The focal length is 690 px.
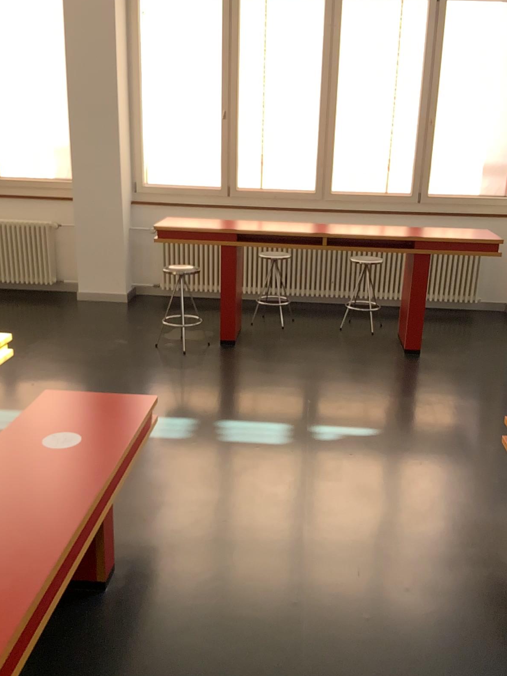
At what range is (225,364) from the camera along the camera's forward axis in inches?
191

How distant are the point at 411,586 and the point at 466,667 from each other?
40cm

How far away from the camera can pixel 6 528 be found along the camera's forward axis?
2.01 m

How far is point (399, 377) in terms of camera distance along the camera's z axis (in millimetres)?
4614

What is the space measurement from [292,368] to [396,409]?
3.05ft

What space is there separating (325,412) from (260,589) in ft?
5.53

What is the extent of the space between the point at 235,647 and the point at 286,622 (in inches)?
8.4

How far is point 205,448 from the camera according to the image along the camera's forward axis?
3561mm

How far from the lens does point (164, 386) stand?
14.5 feet

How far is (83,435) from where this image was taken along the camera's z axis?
8.63 feet

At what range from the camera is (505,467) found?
11.2 feet

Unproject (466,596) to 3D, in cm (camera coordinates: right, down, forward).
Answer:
(77, 93, 246)

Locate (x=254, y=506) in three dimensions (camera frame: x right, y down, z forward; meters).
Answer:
(0.00, 0.74, 3.03)

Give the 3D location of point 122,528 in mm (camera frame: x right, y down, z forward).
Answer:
(-531, 774, 2807)

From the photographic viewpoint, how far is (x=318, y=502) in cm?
307

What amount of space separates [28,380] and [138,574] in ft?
7.62

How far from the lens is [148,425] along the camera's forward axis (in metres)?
2.88
